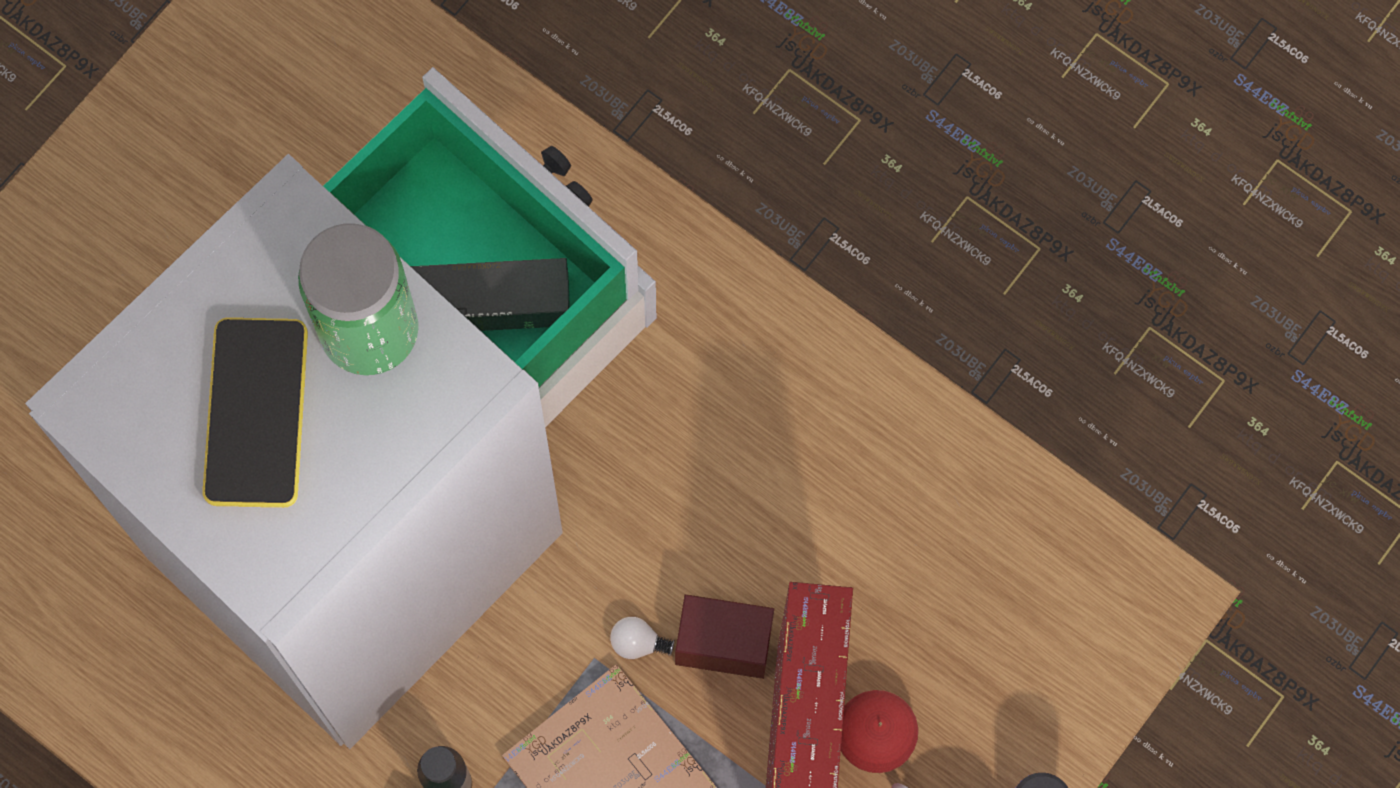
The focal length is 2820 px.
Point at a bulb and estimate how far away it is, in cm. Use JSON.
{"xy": [637, 639], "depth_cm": 258.4}
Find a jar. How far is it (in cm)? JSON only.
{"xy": [358, 299], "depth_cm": 202.8}
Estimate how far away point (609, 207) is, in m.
2.74
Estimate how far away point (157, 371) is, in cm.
216.6
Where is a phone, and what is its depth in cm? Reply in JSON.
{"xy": [255, 412], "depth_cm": 214.9}
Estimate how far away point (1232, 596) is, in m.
2.64
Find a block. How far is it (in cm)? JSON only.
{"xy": [724, 636], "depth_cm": 255.3}
